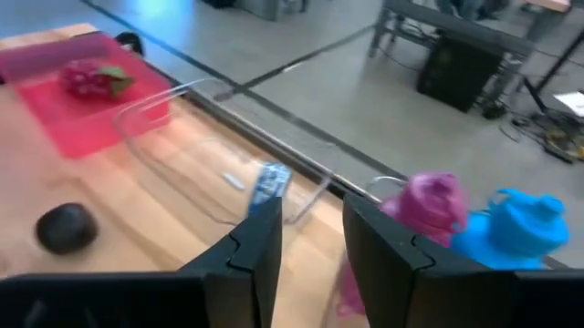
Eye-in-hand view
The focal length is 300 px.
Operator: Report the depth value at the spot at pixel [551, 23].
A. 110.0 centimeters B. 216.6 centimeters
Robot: B
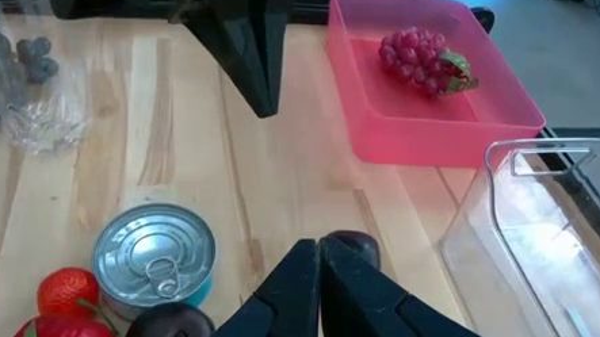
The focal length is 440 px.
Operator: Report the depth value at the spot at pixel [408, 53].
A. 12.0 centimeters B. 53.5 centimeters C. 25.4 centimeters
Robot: B
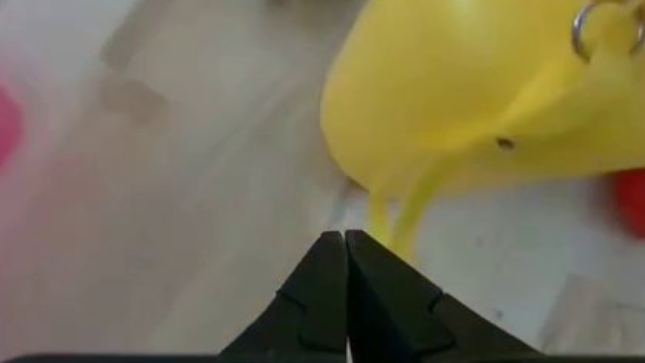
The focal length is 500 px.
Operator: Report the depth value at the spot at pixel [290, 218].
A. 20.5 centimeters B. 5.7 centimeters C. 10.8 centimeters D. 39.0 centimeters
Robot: A
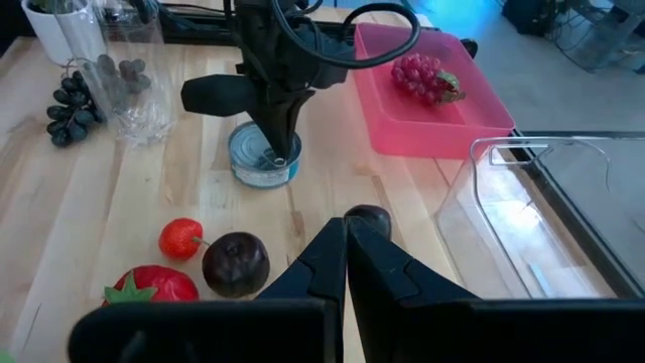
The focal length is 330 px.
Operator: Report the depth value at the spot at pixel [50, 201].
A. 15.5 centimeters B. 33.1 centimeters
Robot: B
